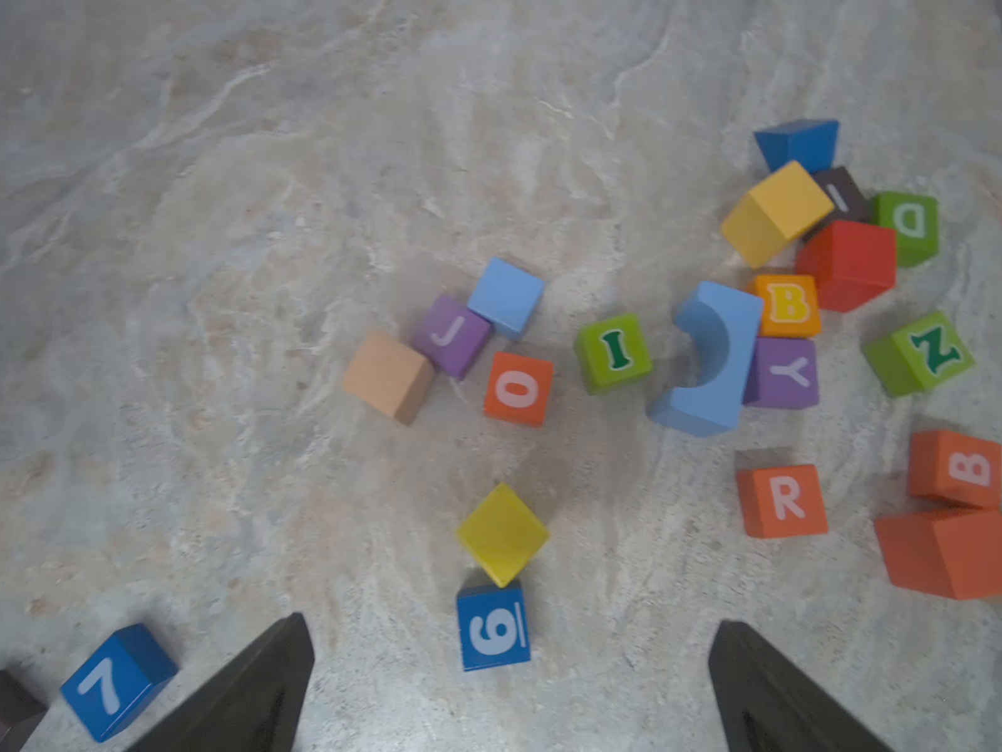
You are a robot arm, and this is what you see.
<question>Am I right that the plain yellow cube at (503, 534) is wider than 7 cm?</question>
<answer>No.</answer>
